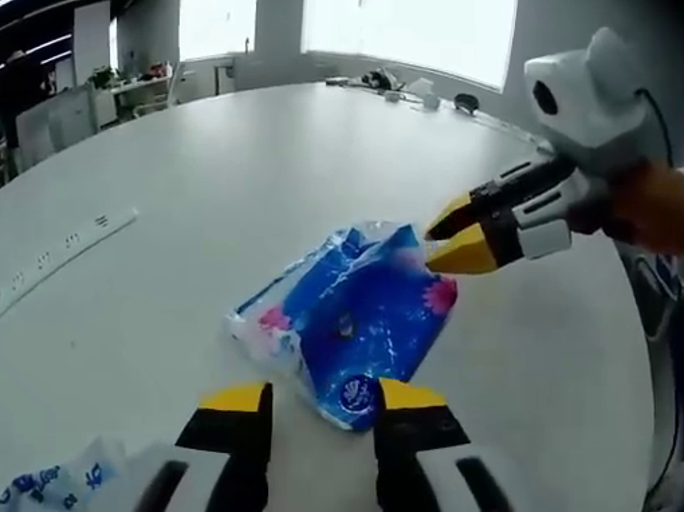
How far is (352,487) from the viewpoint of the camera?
0.102 meters

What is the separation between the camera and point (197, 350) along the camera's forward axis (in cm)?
14.7

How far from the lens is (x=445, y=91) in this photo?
1709mm

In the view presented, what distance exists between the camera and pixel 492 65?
142.9 centimetres

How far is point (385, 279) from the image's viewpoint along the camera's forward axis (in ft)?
0.618

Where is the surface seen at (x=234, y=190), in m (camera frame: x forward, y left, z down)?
(0.290, 0.118, -0.072)

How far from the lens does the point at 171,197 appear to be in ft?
0.888

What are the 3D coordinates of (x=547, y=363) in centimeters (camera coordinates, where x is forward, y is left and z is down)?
(16.4, -16.0, 8.1)

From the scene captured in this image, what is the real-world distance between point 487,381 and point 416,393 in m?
0.088

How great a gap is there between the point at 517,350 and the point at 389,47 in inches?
91.97

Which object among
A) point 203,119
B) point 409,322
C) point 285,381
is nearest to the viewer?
point 285,381

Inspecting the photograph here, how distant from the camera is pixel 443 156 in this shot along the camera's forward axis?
47.9 cm

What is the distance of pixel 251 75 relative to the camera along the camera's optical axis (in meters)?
1.176

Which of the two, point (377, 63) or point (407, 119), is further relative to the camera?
point (377, 63)

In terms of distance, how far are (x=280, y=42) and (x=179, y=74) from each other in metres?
1.017

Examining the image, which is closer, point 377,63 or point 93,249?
point 93,249

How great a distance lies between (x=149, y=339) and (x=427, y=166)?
0.420 metres
